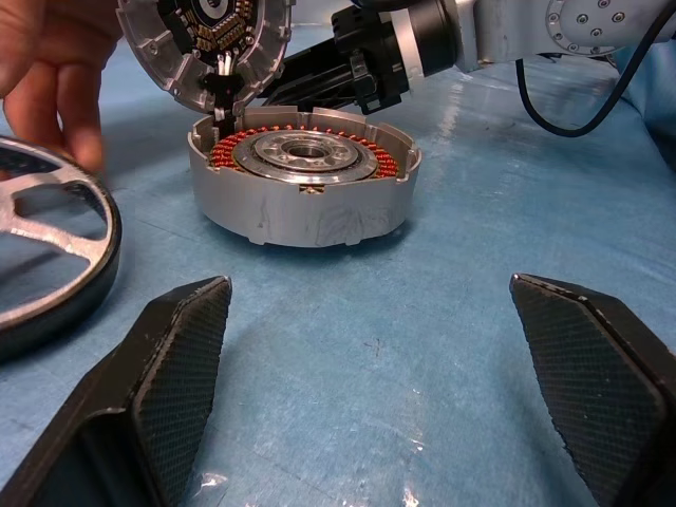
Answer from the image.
The depth of the spot at pixel [147, 45] is 148mm.
The image puts the spot at pixel [50, 330] at a depth of 109mm.
Of the spot at pixel [474, 380] and the spot at pixel [98, 49], the lower depth value goes to the spot at pixel [474, 380].
From the spot at pixel [621, 243] to the spot at pixel [147, 45] it is 225mm.
In the comparison between the spot at pixel [621, 243] and the spot at pixel [188, 488], the closer to the camera is the spot at pixel [188, 488].
